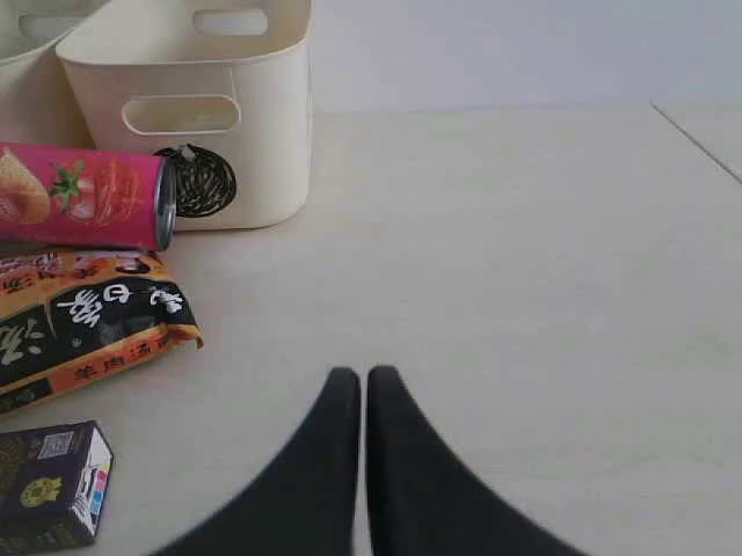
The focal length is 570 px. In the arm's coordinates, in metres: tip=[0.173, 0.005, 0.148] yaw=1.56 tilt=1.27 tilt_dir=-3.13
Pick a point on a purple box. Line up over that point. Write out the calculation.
Purple box: pixel (46, 482)
Going straight down, the gripper lands: below the picture
Offset right in the picture ≈ -0.148 m
Offset up in the picture ≈ 0.065 m
Picture right, in the arm's axes = (cos(yaw), sin(yaw)) = (cos(1.56), sin(1.56)) = (0.011, 1.000)
Picture up, in the arm's axes = (-sin(yaw), cos(yaw)) = (-1.000, 0.011)
Move = offset right · picture right + offset up · picture up = -0.148 · (0.011, 1.000) + 0.065 · (-1.000, 0.011) = (-0.067, -0.147) m
Target = tip + move = (0.173, 0.005) + (-0.067, -0.147) = (0.106, -0.142) m
Length of the move = √((-0.067)² + (-0.147)²) = 0.162 m
Lined up already (within 0.02 m)? 0.162 ≥ 0.02, so no
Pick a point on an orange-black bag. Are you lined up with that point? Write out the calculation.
Orange-black bag: pixel (88, 324)
Going straight down, the gripper lands: below the picture
Offset right in the picture ≈ -0.161 m
Offset up in the picture ≈ 0.155 m
Picture right, in the arm's axes = (cos(yaw), sin(yaw)) = (cos(1.56), sin(1.56)) = (0.011, 1.000)
Picture up, in the arm's axes = (-sin(yaw), cos(yaw)) = (-1.000, 0.011)
Move = offset right · picture right + offset up · picture up = -0.161 · (0.011, 1.000) + 0.155 · (-1.000, 0.011) = (-0.157, -0.159) m
Target = tip + move = (0.173, 0.005) + (-0.157, -0.159) = (0.016, -0.154) m
Length of the move = √((-0.157)² + (-0.159)²) = 0.223 m
Lined up (within 0.02 m)? 0.223 ≥ 0.02, so no
